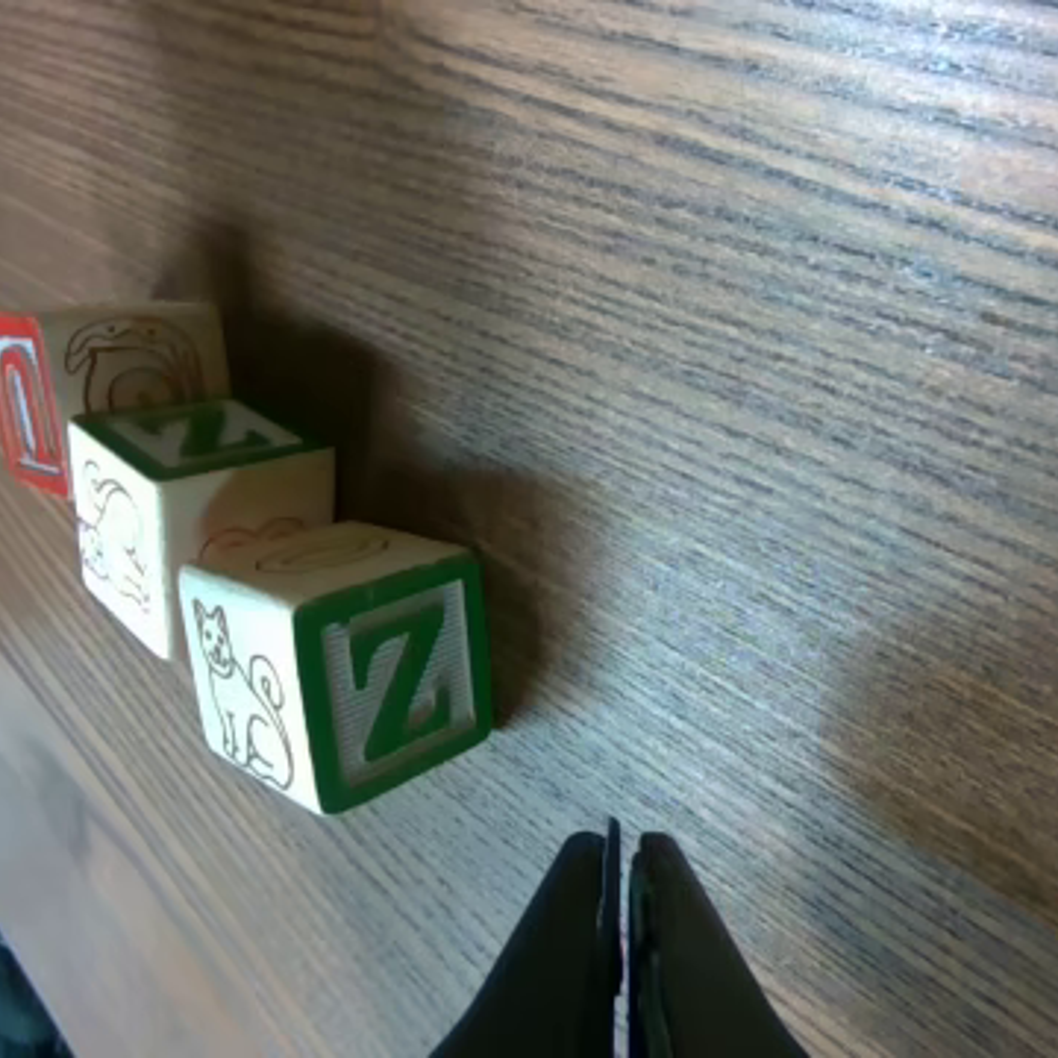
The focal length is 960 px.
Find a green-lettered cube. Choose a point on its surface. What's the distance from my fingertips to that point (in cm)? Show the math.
Where the fingertips would meet: pixel (620, 876), depth ~ 9.5 cm
Green-lettered cube: pixel (333, 621), depth ~ 11.9 cm
Forward = object depth - fingertip depth = 11.9 - 9.5 = 2.4 cm
Right of the fingertips ~ -3.6 cm
Down from the fingertips ~ -2.3 cm
Total distance = sqrt(forward**2 + right**2 + down**2) = sqrt(2.4**2 + (-3.6)**2 + (-2.3)**2) = 4.9 cm
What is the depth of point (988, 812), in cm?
9.3
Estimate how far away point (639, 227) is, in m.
0.10
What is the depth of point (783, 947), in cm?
11.5
